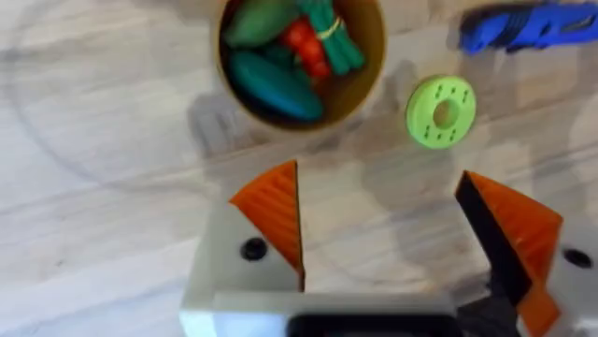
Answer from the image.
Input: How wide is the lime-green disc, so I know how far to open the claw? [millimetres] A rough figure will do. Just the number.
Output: 87
